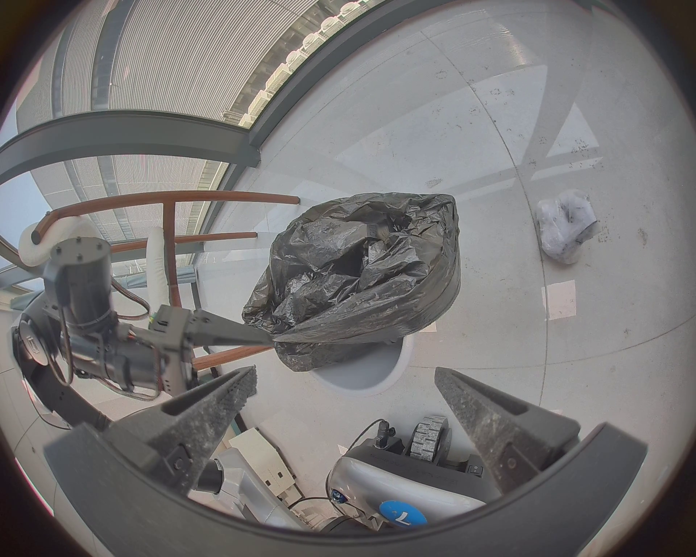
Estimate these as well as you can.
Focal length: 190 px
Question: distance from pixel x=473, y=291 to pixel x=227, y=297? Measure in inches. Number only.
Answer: 57.3

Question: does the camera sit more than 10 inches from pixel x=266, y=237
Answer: yep

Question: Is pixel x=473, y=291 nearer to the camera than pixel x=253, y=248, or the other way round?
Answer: pixel x=473, y=291

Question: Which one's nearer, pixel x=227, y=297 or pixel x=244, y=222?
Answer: pixel x=244, y=222

